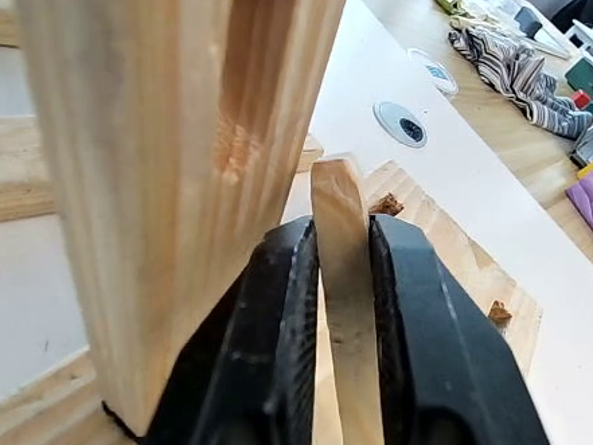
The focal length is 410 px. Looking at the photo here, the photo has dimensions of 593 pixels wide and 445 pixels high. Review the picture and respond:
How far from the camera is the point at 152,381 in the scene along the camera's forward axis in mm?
98

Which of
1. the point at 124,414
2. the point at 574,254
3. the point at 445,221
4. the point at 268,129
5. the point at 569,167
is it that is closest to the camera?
the point at 268,129

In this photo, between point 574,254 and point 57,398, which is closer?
point 57,398

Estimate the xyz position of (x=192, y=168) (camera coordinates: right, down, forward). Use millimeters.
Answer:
(-16, -8, 66)

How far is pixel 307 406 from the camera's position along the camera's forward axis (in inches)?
2.94

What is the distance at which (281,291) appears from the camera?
74mm

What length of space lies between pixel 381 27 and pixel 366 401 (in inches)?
19.00

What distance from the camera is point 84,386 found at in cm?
12.8

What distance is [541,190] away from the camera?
46.5 cm

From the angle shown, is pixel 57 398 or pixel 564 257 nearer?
pixel 57 398

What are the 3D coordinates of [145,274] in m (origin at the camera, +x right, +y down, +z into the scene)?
(-0.025, 0.009, 0.072)

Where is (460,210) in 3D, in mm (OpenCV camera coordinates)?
(130, -10, 311)

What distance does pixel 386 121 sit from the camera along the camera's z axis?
34.3 centimetres

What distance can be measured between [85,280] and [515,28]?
1.096m

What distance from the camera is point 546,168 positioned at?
0.523 m

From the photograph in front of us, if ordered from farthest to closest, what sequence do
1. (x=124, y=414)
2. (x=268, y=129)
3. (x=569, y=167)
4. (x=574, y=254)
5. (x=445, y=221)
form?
(x=569, y=167)
(x=574, y=254)
(x=445, y=221)
(x=124, y=414)
(x=268, y=129)

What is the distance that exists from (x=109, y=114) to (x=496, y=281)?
26.3 cm

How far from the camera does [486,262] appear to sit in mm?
265

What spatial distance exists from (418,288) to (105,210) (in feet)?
0.168

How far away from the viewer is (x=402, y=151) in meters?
0.326

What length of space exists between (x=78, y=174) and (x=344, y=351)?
0.071m

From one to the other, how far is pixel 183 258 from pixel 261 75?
0.036 m

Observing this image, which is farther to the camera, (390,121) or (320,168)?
(390,121)
